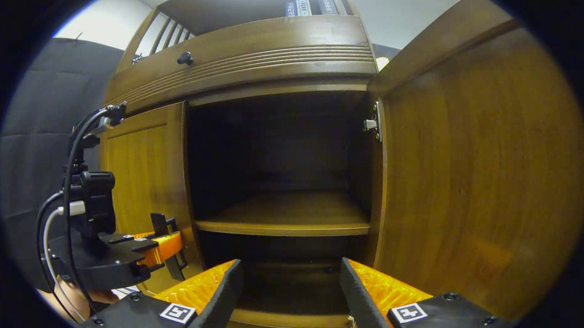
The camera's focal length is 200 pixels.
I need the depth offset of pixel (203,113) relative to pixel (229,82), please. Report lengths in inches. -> 2.6
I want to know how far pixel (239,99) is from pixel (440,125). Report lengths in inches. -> 9.5
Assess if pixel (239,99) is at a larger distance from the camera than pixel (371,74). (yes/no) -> Yes
